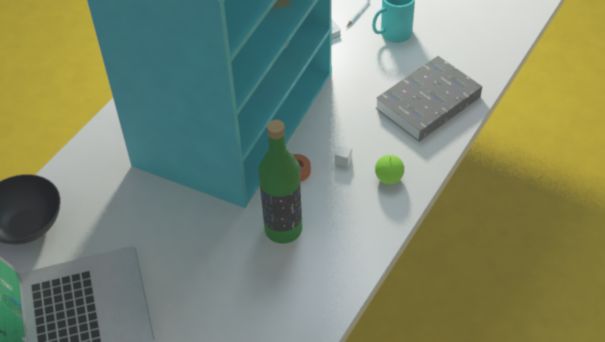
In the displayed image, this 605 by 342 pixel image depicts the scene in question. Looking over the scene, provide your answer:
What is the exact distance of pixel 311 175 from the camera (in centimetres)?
193.1

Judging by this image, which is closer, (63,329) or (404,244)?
(63,329)

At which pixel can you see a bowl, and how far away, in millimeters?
(27,208), 1892 millimeters

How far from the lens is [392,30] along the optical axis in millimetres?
2156

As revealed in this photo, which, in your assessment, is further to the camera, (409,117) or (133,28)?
(409,117)

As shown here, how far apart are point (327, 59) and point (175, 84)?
0.502 meters

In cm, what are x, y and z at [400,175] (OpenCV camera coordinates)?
(19.9, 0.9, 188.1)

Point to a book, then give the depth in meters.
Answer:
(428, 97), 2.018 meters

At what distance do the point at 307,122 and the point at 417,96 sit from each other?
0.248 metres

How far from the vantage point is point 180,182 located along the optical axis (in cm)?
191.9

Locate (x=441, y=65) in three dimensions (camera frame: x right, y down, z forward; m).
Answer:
(0.313, -0.236, 2.080)

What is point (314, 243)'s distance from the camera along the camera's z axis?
71.71 inches

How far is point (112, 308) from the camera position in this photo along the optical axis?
5.659 ft

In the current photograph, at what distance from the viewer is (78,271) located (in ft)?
5.840

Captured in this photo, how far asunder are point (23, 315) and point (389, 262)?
0.693m

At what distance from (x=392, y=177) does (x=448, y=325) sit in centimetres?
76.1

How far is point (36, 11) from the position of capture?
3359mm

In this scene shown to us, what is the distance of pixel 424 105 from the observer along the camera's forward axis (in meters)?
2.003
